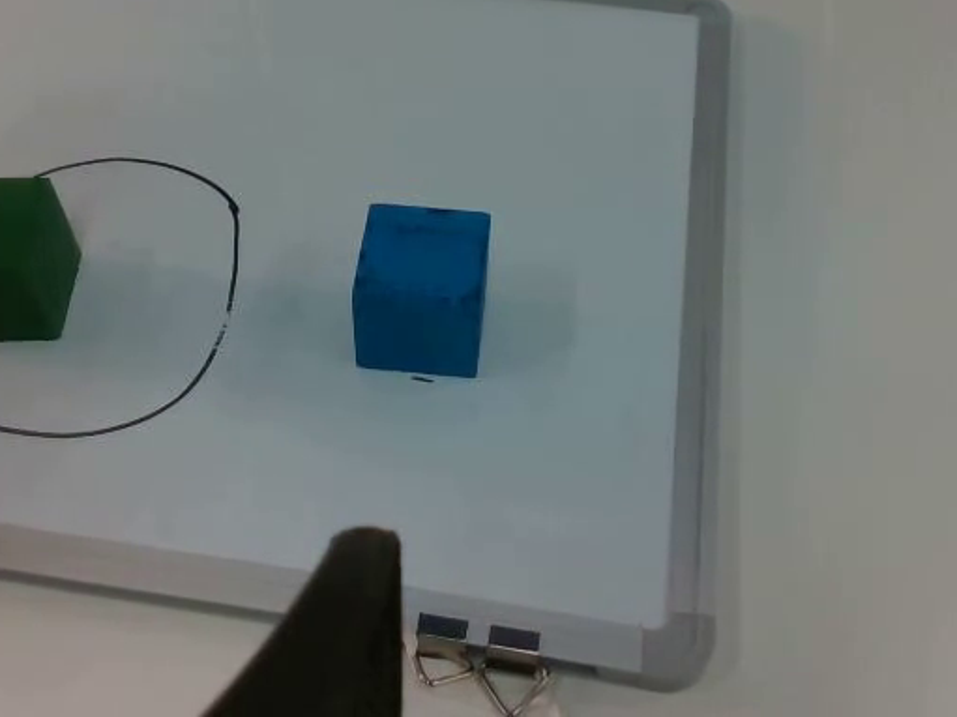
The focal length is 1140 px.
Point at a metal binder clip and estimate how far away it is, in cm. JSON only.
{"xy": [439, 633], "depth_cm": 38.9}
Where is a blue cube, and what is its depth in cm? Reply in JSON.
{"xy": [422, 263], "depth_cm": 43.8}
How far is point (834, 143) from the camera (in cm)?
56.4
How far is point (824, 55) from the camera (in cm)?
60.9
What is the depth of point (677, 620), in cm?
40.0
